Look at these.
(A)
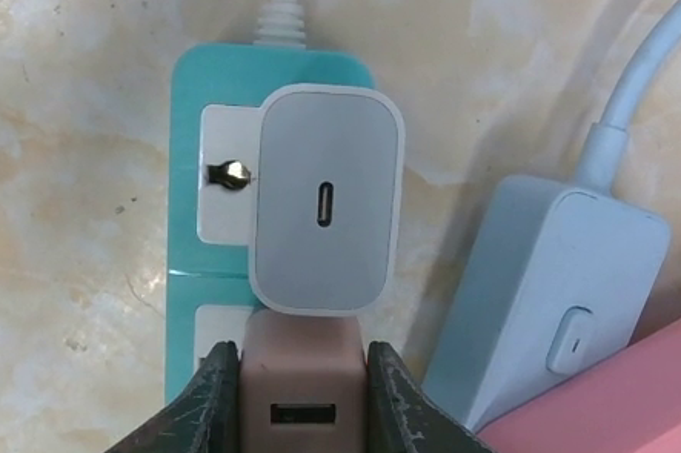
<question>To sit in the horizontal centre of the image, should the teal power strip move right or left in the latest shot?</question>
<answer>Right.</answer>
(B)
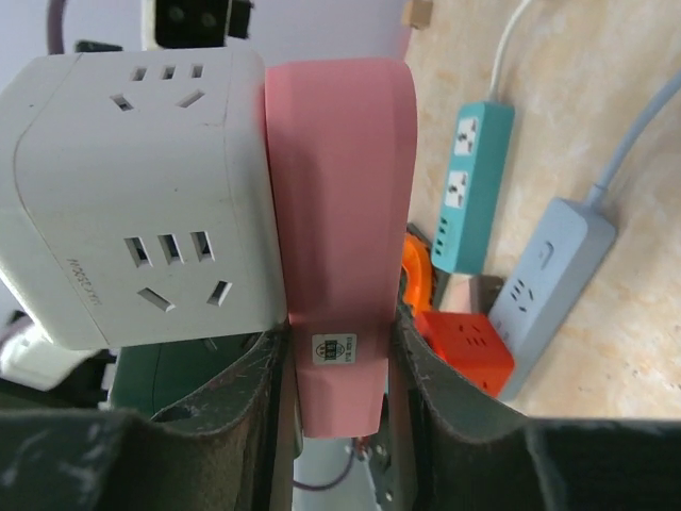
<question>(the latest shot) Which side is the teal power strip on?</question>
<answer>Right.</answer>
